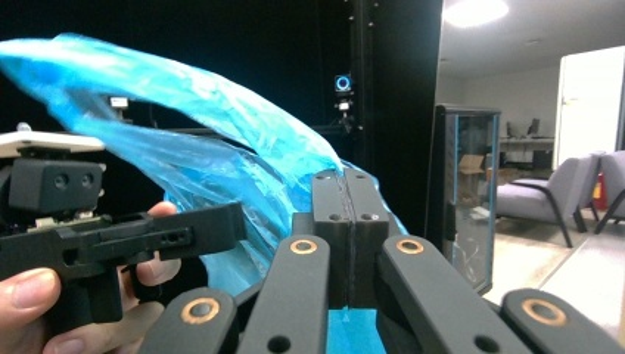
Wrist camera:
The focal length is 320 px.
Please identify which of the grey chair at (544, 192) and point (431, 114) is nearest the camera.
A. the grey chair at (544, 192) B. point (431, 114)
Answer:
B
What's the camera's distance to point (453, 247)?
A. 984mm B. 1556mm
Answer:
B
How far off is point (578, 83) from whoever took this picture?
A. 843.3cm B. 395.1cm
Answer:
B
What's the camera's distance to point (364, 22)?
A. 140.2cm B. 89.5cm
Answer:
A
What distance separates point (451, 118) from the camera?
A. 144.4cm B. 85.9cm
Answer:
A
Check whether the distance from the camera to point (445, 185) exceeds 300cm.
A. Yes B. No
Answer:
B
